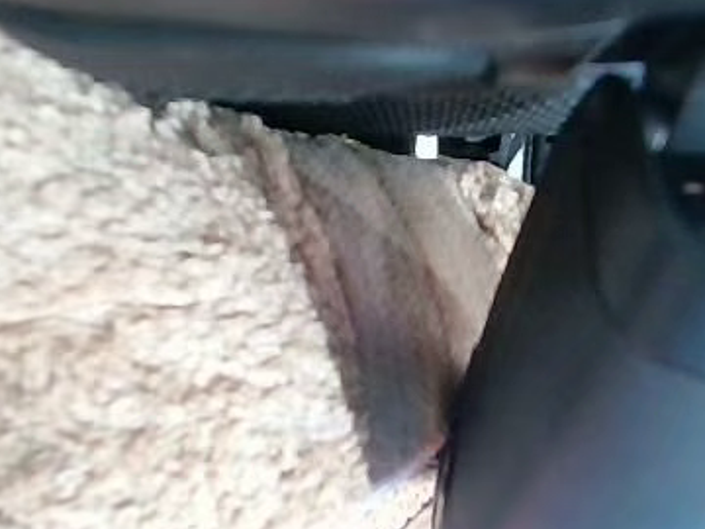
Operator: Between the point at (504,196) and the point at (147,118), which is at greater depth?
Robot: point at (504,196)
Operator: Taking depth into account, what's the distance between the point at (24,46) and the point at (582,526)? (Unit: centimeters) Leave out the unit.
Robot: 9.0
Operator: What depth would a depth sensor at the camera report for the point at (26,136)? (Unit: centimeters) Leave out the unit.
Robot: 8.1
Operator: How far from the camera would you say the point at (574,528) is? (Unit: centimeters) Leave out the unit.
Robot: 7.1
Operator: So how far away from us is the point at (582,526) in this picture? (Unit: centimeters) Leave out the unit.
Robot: 7.0
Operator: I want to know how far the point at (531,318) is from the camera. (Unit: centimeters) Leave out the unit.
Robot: 6.8
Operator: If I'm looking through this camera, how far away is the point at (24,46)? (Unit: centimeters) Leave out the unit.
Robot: 7.8
